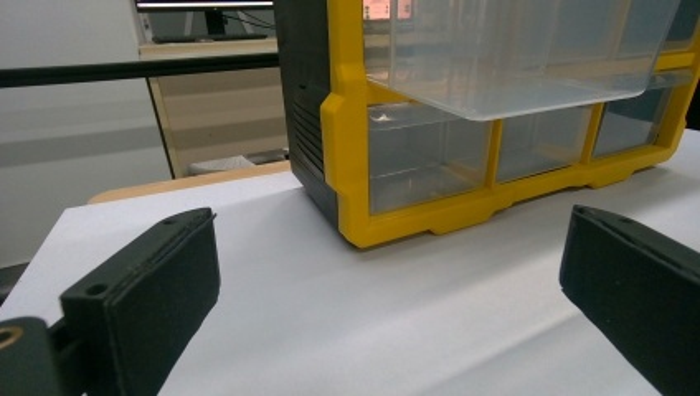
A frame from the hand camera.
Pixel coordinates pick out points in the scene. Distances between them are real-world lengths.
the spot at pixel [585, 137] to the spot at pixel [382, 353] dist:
0.29 m.
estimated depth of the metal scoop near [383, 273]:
No metal scoop visible.
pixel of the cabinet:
[355, 165]
